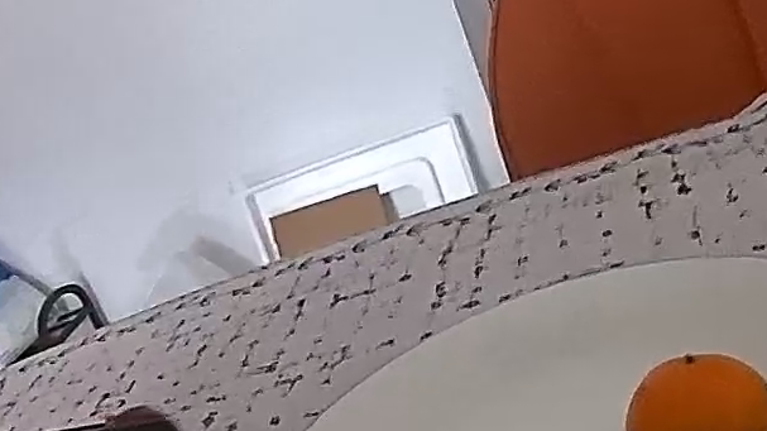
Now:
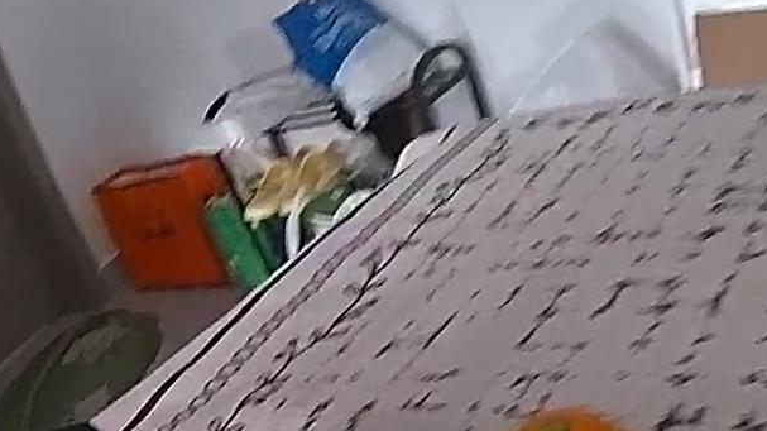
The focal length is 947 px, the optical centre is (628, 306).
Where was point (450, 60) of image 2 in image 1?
[72, 302]
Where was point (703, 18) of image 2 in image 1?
[278, 219]
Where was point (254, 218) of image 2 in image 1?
out of view
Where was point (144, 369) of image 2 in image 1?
out of view
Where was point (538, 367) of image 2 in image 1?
out of view
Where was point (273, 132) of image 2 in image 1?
out of view
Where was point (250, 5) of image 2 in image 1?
out of view
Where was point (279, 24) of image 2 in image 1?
out of view
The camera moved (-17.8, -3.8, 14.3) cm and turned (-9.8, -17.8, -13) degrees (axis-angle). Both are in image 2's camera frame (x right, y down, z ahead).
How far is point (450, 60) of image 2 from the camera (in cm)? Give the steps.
In image 1: (72, 302)
Lens distortion: too large to triangulate
Depth by eye ≈ 194.3 cm
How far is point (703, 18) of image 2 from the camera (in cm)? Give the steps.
In image 1: (278, 219)
Lens distortion: too large to triangulate
Depth by eye ≈ 168.9 cm
